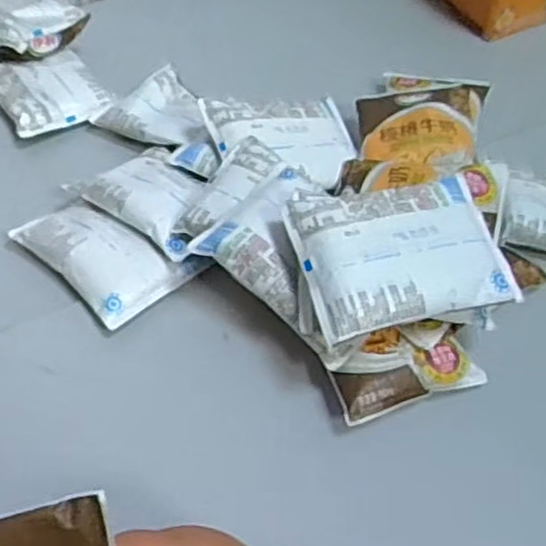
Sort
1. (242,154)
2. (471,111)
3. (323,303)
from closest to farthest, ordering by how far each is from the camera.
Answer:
1. (323,303)
2. (242,154)
3. (471,111)

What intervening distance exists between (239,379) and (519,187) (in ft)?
0.858

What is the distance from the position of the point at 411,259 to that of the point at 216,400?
156 millimetres

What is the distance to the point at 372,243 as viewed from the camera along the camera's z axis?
43.7cm

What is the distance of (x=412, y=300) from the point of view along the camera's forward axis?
1.390ft

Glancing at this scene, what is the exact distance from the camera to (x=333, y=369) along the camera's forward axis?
44.9 centimetres

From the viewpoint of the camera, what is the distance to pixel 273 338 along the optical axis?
0.498 meters

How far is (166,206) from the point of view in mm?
535

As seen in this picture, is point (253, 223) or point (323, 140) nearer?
point (253, 223)

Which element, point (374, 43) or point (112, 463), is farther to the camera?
point (374, 43)

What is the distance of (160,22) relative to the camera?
0.783 meters

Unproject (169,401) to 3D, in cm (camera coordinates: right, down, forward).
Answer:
(-6.7, 8.4, 47.6)

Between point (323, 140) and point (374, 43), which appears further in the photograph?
point (374, 43)

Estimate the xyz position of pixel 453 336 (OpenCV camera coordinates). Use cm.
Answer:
(11.8, 4.1, 46.9)

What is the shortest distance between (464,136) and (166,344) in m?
0.288

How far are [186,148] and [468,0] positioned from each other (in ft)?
1.149

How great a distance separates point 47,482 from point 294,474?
0.149 meters

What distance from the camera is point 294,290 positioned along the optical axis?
45.5 centimetres

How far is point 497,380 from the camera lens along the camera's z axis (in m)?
0.458

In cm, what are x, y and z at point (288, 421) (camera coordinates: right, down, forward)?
(1.0, 9.4, 45.8)

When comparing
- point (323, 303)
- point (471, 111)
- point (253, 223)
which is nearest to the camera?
point (323, 303)

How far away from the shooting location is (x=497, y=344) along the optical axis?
0.474 meters

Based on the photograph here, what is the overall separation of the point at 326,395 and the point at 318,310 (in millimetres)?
66
